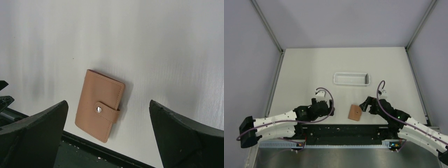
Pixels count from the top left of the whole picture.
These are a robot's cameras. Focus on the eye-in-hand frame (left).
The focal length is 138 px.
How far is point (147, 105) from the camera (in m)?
0.20
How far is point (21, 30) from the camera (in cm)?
37.1
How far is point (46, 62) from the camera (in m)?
0.32
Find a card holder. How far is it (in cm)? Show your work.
Pixel: (95, 91)
Edge pixels: (92, 136), (106, 76)
Span in pixels = sqrt((106 - 92)^2 + (136 - 76)^2) = 62 px
Physical span: about 10.3 cm
Distance from the camera = focal length * physical span / span in pixels = 138 * 10.3 / 62 = 22.9 cm
